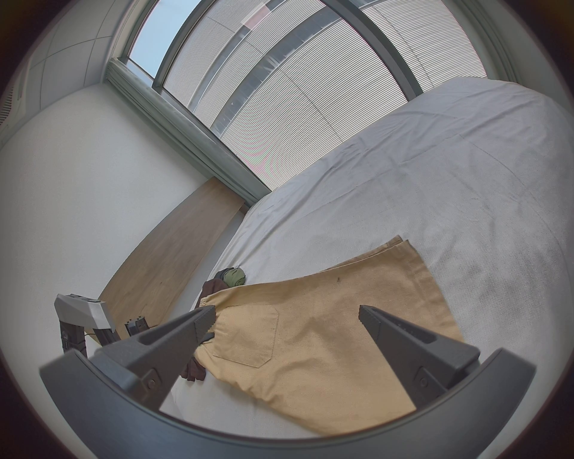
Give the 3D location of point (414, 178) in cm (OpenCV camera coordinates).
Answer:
(29.2, -11.8, 28.3)

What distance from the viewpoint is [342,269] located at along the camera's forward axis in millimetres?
263

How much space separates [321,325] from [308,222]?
33.5 centimetres

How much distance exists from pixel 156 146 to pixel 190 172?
434 millimetres

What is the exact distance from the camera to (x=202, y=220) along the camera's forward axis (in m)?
1.097

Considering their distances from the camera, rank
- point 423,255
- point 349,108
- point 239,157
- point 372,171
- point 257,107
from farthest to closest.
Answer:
point 239,157, point 257,107, point 349,108, point 372,171, point 423,255

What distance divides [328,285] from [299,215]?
0.360 metres

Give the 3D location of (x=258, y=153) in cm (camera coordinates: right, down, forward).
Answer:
(-24.1, -64.4, 121.6)

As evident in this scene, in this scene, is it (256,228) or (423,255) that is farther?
(256,228)

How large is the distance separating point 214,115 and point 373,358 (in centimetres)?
162.9

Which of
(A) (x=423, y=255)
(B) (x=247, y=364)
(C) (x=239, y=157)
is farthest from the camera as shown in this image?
(C) (x=239, y=157)

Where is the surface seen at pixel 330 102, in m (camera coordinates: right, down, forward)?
(0.295, -0.861, 0.852)

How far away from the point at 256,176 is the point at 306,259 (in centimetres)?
117.1

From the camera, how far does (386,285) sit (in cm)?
19.2

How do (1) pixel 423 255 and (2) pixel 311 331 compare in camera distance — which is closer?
(1) pixel 423 255

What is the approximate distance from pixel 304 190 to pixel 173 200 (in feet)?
3.369

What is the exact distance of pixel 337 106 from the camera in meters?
0.856

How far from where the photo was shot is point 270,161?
49.04 inches

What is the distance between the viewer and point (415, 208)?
239 mm

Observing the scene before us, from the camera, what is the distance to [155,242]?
31.29 inches

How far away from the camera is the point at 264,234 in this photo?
0.711m

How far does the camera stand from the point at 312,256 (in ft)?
1.241

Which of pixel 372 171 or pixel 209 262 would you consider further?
pixel 209 262
